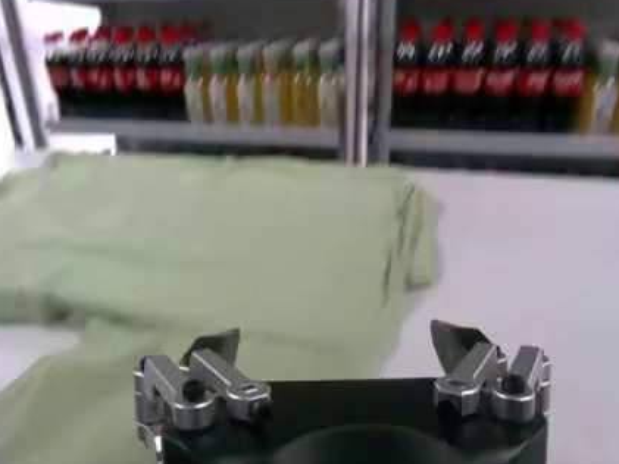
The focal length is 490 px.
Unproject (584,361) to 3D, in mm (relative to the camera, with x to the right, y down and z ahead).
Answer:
(152, 72, 264)

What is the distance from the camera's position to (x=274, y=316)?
0.318 metres

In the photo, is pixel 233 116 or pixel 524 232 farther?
pixel 233 116

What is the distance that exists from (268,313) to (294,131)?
52.4 cm

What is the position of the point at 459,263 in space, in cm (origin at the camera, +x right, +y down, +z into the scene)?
(11.2, 2.4, 35.9)

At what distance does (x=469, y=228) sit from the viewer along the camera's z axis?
0.401 metres

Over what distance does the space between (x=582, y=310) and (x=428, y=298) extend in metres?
0.096

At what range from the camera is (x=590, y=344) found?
0.275 m

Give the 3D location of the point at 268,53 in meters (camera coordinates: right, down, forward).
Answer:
(-0.066, -0.289, 0.792)

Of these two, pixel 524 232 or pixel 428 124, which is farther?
pixel 428 124

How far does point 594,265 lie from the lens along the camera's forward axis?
1.132 ft

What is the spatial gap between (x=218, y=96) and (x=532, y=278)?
0.627m

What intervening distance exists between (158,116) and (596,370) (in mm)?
791

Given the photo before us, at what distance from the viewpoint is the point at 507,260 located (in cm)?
35.8

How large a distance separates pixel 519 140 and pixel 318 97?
31.2 cm

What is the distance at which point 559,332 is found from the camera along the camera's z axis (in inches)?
11.23

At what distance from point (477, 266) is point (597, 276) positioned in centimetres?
8.1

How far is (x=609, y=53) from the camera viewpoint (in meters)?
0.670

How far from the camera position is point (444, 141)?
0.737 m

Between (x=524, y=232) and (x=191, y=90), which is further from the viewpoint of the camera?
(x=191, y=90)

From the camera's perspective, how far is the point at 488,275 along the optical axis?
343 millimetres
